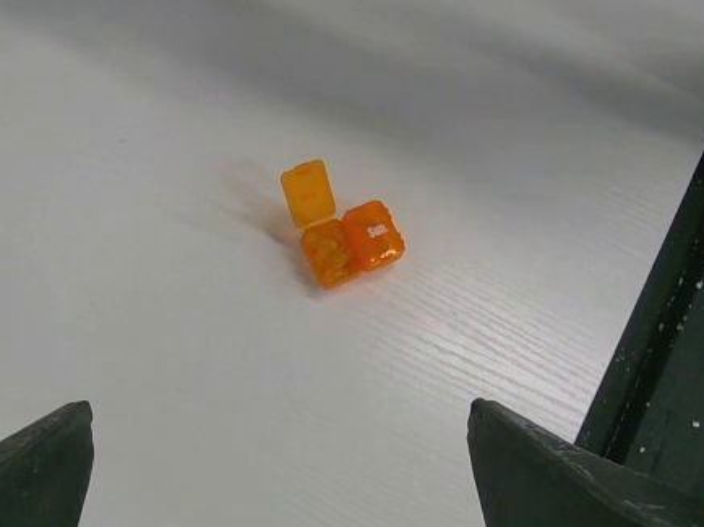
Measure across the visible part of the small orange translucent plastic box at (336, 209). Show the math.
Real size ≈ 7.5 cm
Opposite edges: (313, 160), (365, 272)
Apparent size = √((365 - 313)² + (272 - 160)²) = 123 px
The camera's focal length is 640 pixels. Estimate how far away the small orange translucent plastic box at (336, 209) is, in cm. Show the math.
Depth = focal length · real size / apparent size = 640 · 7.5 / 123 = 39.0 cm
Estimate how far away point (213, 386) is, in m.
0.400
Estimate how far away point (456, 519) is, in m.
0.379
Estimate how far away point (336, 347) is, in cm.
40.4
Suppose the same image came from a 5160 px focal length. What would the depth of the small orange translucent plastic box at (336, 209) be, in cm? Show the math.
Depth = focal length · real size / apparent size = 5160 · 7.5 / 123 = 314.6 cm
